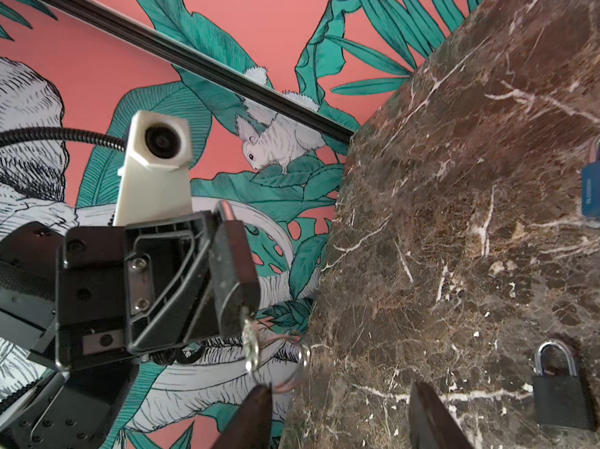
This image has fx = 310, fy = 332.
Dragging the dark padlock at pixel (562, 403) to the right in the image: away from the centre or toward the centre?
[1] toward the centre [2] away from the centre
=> 2
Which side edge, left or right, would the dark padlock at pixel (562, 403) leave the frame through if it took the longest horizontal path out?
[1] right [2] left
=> 2
